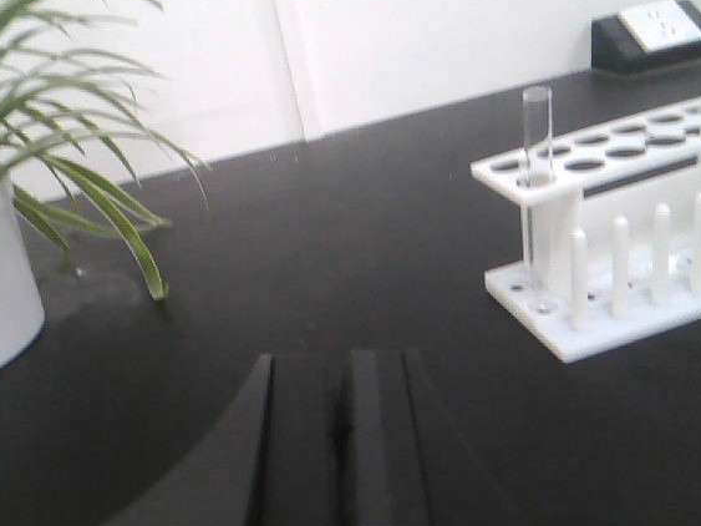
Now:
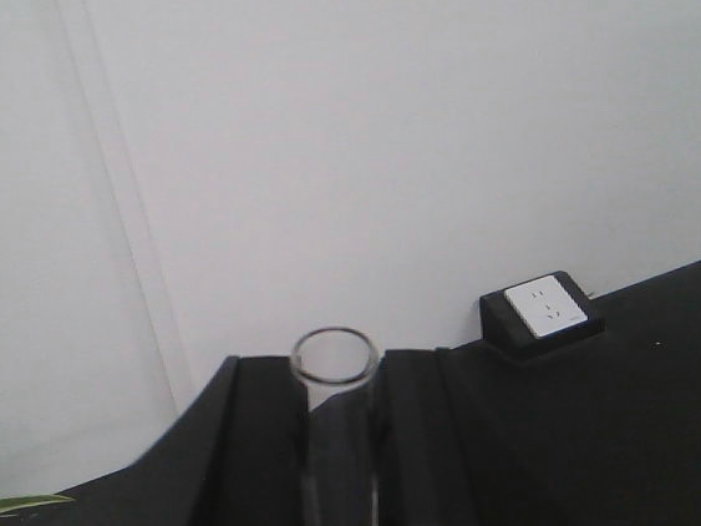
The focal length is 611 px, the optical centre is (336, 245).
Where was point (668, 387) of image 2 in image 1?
out of view
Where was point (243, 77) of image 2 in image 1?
out of view
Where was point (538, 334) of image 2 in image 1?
[649, 50]
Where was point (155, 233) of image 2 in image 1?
out of view
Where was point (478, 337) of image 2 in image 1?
[586, 66]
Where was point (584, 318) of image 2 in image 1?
[700, 37]
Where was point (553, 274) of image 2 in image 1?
[672, 0]
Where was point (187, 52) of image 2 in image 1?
out of view
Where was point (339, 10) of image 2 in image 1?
out of view
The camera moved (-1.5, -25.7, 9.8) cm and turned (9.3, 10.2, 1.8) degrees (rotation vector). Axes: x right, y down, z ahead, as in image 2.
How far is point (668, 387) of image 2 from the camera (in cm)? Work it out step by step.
Match in image 1: out of view, so can't triangulate
Estimated depth ≈ 74.0 cm
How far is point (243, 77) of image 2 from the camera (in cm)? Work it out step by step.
Match in image 1: out of view, so can't triangulate
Estimated depth ≈ 69.9 cm
